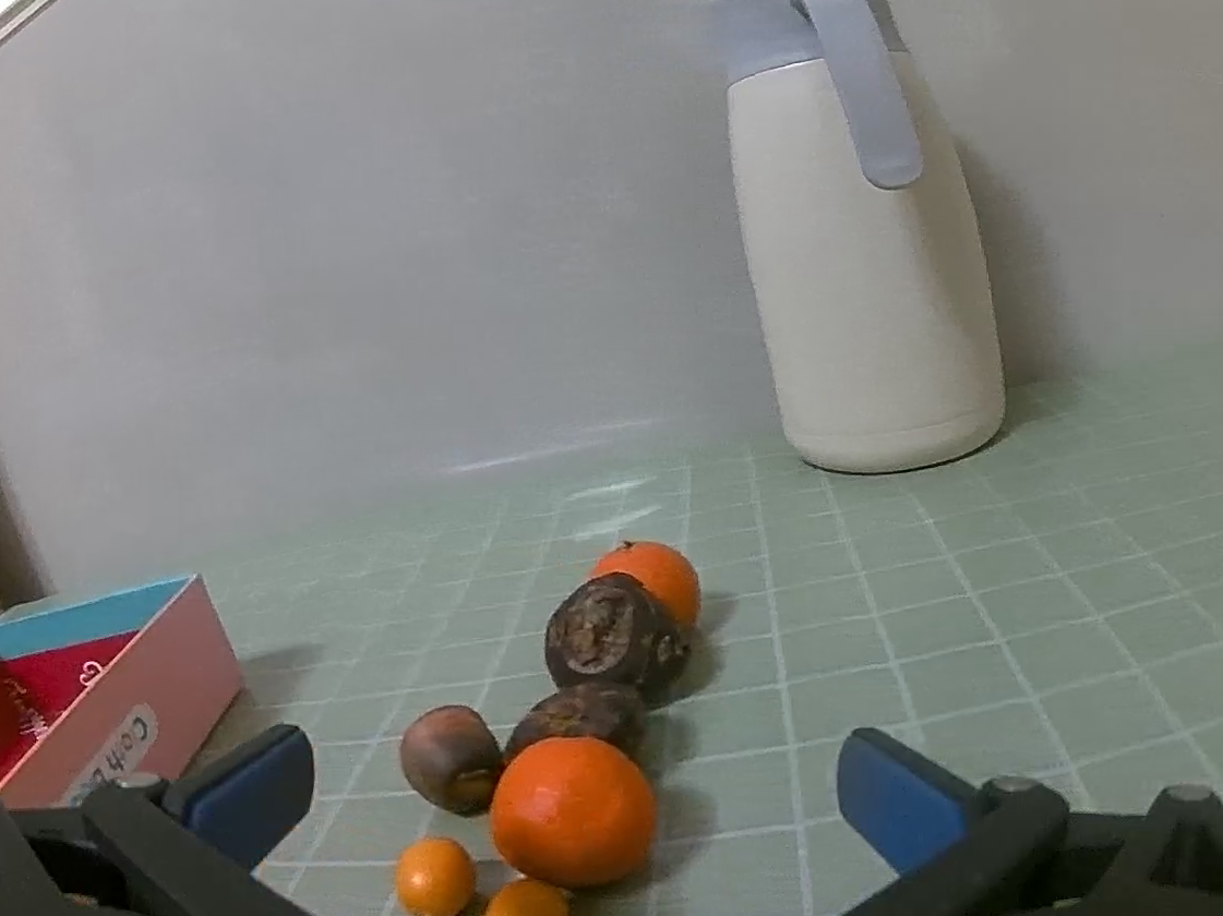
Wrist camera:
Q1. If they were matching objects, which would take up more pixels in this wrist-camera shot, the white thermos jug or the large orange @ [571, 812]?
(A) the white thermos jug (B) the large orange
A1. B

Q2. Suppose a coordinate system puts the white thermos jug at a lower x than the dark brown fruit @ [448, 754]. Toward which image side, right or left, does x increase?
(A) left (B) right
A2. A

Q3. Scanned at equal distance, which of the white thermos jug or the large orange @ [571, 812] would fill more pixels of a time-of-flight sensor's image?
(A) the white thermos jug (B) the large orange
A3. A

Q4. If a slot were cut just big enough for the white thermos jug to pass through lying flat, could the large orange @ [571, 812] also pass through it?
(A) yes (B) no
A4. A

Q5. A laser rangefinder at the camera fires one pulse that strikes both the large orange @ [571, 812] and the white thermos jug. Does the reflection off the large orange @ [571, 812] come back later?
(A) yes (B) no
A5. B

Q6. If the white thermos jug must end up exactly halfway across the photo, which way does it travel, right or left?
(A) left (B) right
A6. A

